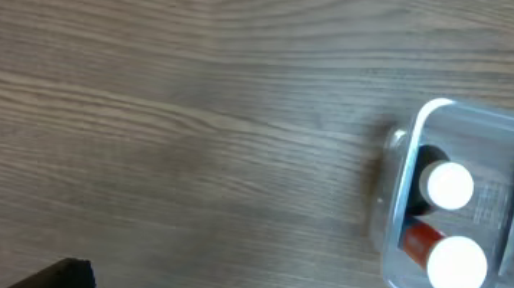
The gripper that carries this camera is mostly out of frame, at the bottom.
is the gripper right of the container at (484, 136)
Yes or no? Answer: No.
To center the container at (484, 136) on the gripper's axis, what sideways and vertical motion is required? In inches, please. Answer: 5.8 in to the right / 4.8 in down.
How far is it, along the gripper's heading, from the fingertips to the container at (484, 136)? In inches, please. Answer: 11.6 in.
